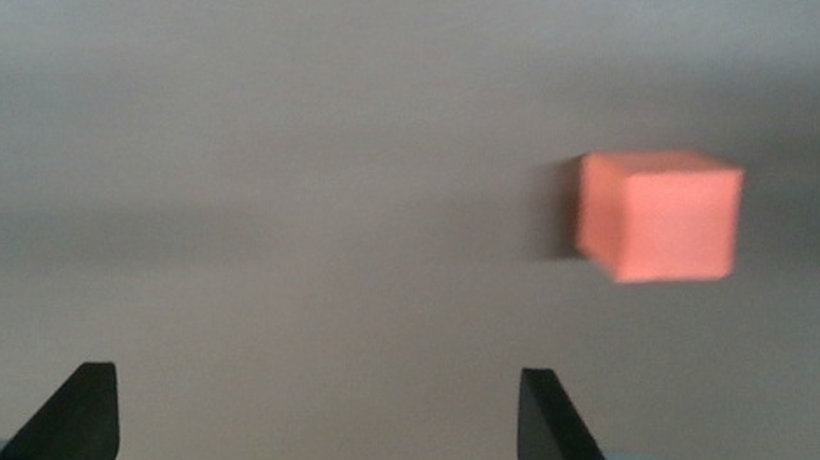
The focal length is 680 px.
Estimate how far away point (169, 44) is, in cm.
39.1
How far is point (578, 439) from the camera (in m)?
0.118
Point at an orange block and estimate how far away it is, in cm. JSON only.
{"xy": [659, 218], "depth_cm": 35.7}
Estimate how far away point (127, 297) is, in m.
0.420
